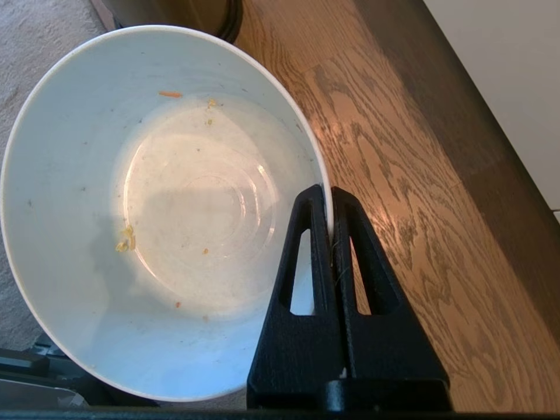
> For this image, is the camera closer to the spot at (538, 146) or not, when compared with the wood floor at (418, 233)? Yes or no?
yes
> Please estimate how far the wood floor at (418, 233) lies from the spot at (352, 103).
0.261 m
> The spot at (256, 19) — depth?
0.694 m
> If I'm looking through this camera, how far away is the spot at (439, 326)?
0.641 m
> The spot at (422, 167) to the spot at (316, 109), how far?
0.215 m
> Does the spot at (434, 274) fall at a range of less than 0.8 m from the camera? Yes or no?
yes
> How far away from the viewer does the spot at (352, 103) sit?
0.673 m
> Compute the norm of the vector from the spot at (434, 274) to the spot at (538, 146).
0.263 m
